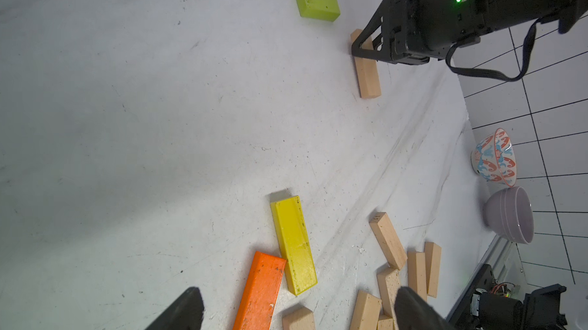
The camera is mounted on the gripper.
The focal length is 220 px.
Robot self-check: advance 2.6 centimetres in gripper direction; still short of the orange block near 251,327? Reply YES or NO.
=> YES.
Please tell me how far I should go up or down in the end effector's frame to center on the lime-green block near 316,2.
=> 14.4 centimetres up.
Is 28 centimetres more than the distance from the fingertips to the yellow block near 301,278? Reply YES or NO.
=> YES.
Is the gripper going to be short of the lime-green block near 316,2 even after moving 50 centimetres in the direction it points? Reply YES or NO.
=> NO.
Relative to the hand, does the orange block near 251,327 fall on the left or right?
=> left
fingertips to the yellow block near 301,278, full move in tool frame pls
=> 0.8 centimetres right, 10.0 centimetres down, 9.0 centimetres forward.
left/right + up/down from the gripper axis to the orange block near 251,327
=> 3.7 centimetres left, 10.9 centimetres down.
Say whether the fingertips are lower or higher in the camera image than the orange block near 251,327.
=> Higher.
